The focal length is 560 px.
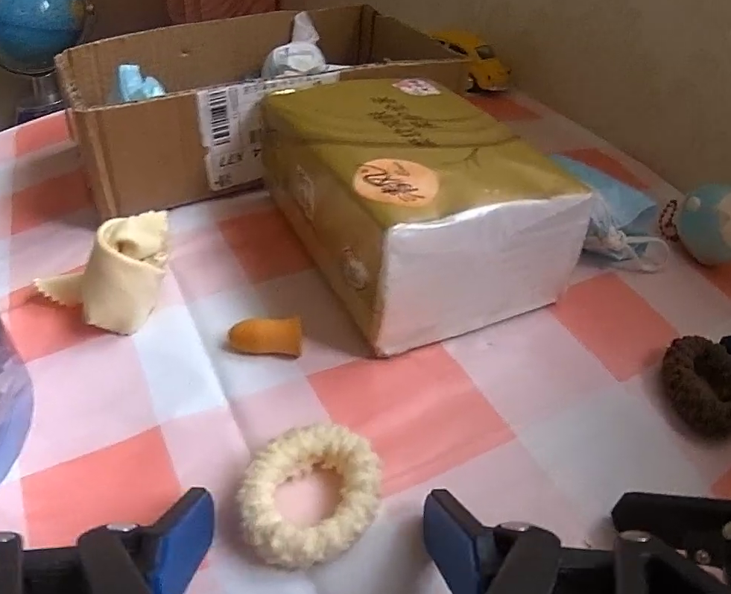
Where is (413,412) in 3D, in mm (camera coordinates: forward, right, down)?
(191, 17, 40)

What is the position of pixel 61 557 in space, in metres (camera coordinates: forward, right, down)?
(0.081, -0.055, 0.046)

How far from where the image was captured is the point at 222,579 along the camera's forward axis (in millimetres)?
139

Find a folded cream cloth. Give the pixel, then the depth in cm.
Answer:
(127, 275), 19.7 cm

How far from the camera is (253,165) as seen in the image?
28.9 cm

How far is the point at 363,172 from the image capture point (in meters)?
0.196

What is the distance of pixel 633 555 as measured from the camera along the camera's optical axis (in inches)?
3.12

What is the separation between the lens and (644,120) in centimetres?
36.8

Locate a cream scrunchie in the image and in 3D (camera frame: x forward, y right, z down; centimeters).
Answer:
(309,498), at (16.2, -1.7, 6.2)

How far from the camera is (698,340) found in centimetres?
20.8

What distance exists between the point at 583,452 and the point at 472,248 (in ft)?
0.269

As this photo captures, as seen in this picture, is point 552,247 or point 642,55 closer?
point 552,247

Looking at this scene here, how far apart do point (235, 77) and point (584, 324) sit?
0.293 meters

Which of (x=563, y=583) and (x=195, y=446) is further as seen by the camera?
(x=195, y=446)

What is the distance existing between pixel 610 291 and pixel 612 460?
10.0 cm

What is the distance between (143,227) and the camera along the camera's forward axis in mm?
200

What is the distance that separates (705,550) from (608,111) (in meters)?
0.364

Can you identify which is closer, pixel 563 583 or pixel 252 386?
pixel 563 583

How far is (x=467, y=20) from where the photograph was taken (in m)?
0.498
